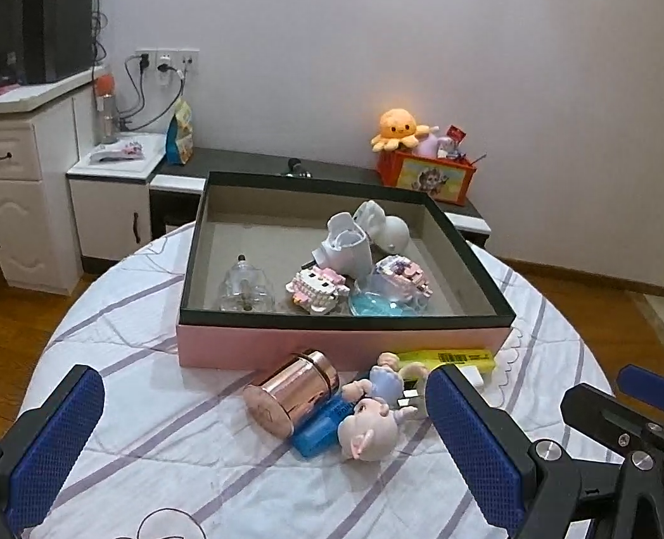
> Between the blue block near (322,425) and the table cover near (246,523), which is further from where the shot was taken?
the blue block
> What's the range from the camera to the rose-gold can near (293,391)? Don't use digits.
twenty-four centimetres
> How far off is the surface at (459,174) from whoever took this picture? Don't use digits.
one hundred thirty-four centimetres
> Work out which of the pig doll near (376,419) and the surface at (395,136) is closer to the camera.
the pig doll near (376,419)
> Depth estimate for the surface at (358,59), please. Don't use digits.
one hundred twenty-seven centimetres
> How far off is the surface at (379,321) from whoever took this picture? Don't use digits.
twenty-eight centimetres
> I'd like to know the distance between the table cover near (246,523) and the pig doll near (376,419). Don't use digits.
ten centimetres
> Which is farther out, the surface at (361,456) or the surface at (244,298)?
the surface at (244,298)
